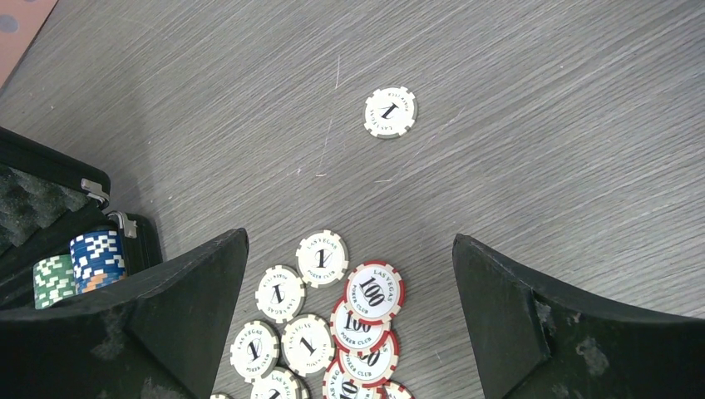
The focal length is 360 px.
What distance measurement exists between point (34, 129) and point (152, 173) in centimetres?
19.9

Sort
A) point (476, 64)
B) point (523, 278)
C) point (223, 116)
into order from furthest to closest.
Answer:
point (223, 116) > point (476, 64) > point (523, 278)

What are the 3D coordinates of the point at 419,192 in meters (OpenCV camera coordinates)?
(0.042, -0.005, 0.236)

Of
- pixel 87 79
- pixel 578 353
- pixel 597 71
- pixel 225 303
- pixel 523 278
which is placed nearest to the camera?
pixel 578 353

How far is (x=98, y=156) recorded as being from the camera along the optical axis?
352 mm

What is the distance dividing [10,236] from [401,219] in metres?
0.314

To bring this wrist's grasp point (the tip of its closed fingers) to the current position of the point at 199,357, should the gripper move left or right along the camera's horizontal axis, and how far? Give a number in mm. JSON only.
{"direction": "left", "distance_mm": 43}

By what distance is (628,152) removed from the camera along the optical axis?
19.9 cm

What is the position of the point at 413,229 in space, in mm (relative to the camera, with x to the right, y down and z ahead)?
(38, 19, 232)

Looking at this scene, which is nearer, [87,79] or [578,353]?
[578,353]

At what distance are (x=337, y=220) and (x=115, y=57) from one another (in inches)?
12.34

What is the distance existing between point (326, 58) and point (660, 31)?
213mm

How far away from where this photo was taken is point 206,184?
298 millimetres

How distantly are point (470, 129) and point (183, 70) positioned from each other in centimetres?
26.8

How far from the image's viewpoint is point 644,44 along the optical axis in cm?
20.6

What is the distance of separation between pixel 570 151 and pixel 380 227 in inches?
4.84

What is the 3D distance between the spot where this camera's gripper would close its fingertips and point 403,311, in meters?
0.097

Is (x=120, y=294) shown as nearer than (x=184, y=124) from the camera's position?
Yes

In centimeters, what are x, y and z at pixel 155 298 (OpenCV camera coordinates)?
(-4.7, 2.3, 8.4)

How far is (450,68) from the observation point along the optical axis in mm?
244

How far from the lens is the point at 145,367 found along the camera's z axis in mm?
80

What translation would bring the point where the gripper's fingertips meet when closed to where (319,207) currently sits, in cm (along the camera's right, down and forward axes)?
(-2.2, -1.2, 10.9)

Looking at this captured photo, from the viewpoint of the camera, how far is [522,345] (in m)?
0.088

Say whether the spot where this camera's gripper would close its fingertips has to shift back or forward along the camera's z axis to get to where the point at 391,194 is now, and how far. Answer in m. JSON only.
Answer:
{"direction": "forward", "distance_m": 0.092}

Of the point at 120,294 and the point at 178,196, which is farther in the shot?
the point at 178,196

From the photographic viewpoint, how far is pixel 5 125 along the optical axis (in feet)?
1.375

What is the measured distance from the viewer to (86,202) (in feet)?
0.911
